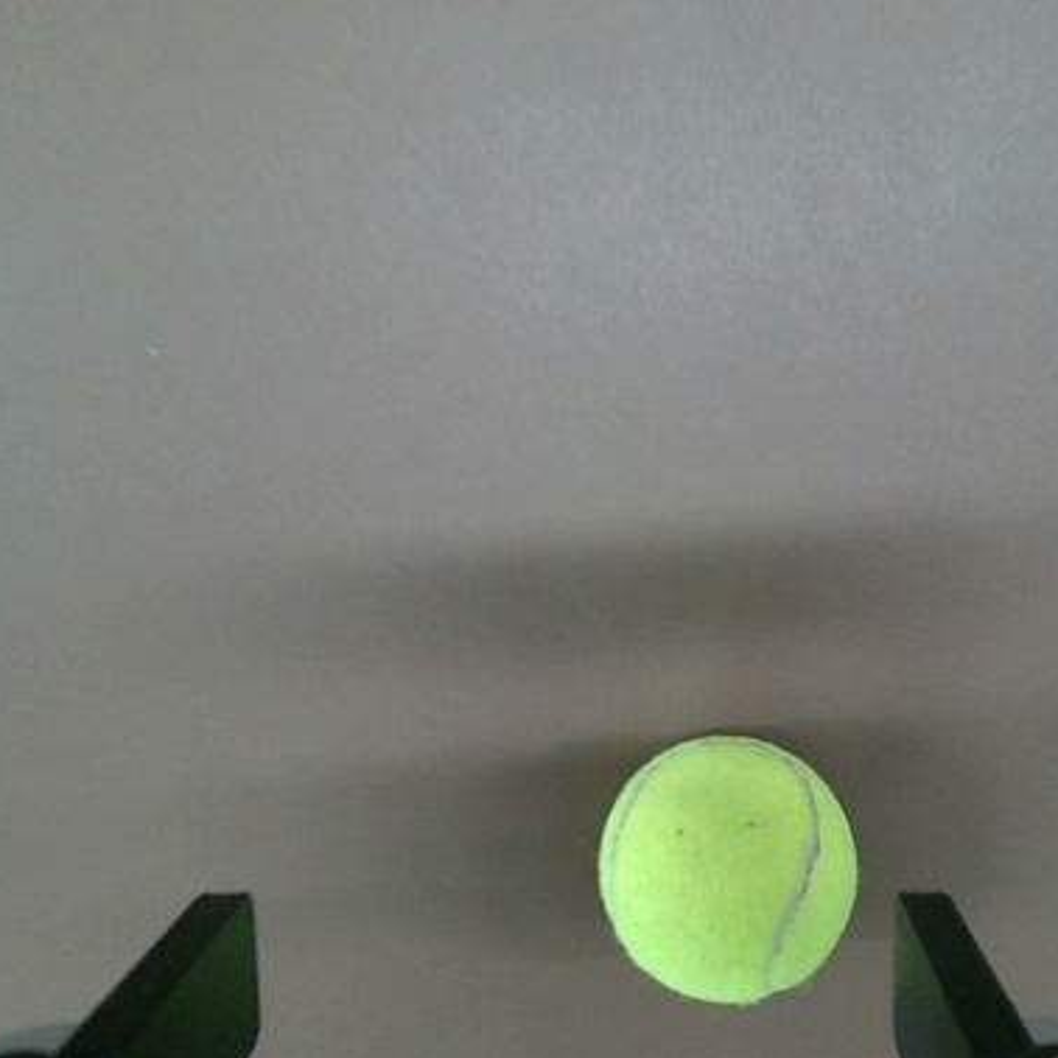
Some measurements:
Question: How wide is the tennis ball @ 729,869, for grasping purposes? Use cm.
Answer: 6.5 centimeters.

